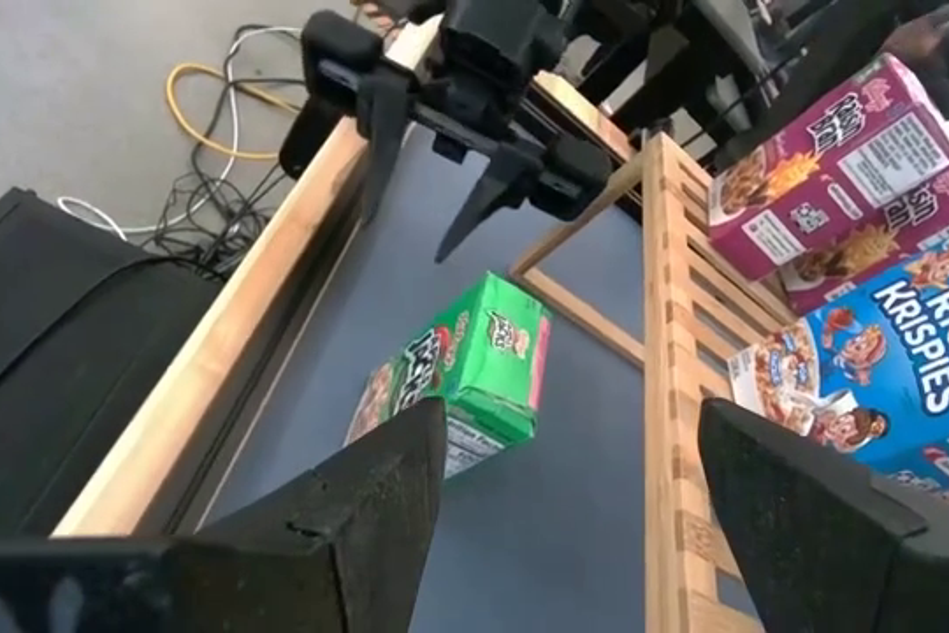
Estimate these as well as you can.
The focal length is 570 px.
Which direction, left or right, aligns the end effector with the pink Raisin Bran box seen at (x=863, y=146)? right
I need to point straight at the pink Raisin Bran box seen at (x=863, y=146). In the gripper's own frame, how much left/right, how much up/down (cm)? right: 16, up: 4
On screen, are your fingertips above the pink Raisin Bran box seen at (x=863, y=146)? no
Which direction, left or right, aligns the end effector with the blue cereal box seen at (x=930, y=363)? right
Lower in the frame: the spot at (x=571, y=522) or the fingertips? the spot at (x=571, y=522)
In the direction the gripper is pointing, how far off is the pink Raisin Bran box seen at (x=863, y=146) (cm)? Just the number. 19
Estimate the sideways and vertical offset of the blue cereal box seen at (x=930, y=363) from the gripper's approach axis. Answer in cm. right: 13, down: 3
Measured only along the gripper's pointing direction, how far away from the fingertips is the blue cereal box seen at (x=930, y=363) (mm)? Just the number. 86
